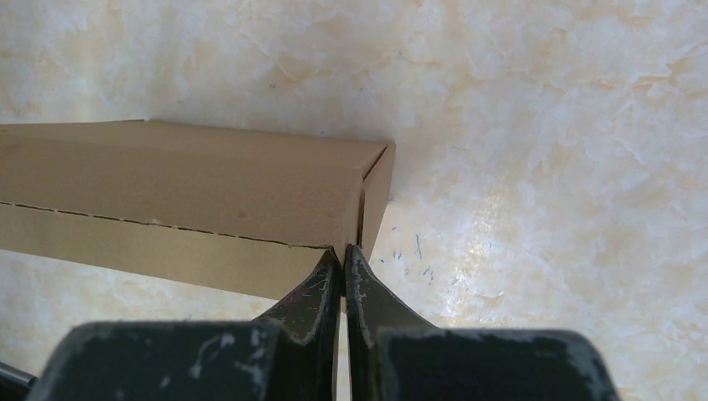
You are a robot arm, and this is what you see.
the surface at (327, 82) depth value = 13.3 inches
the surface at (619, 95) depth estimate = 11.8 inches
depth reading for the surface at (625, 31) = 11.5 inches
the surface at (367, 43) or the surface at (285, 319) in front = the surface at (285, 319)
depth difference (the surface at (482, 147) farther than the surface at (306, 235)) = 7.0 inches
